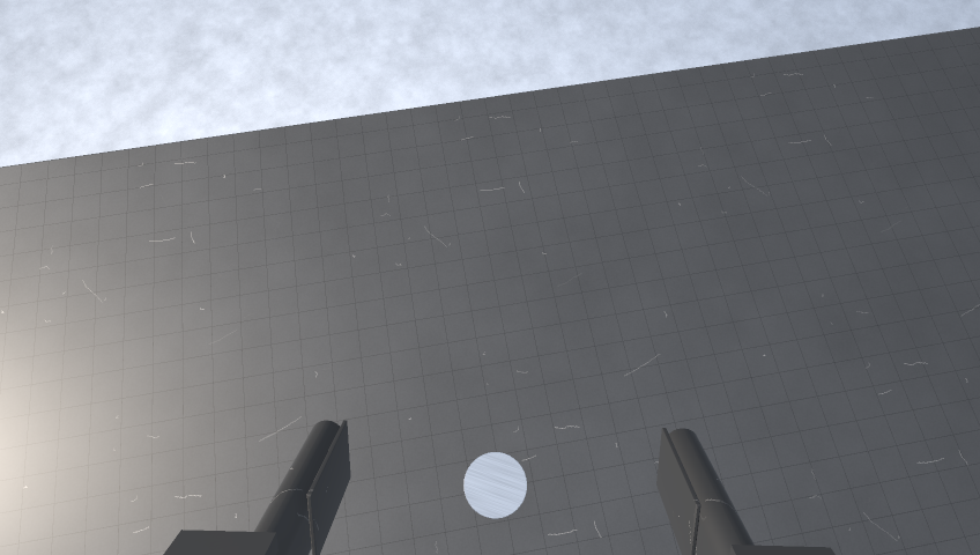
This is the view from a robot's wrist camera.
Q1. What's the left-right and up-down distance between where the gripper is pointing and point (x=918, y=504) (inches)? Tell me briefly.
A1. 6.5 inches right and 2.5 inches down, roughly.

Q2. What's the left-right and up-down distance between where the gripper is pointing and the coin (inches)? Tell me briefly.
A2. 0.1 inches left and 2.2 inches down, roughly.

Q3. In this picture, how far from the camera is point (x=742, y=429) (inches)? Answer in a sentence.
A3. The depth is 10.3 inches.

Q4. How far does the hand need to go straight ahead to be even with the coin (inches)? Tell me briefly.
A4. Roughly 2.6 inches ahead of the tips.

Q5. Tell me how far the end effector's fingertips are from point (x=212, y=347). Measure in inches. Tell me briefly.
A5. About 6.3 inches.

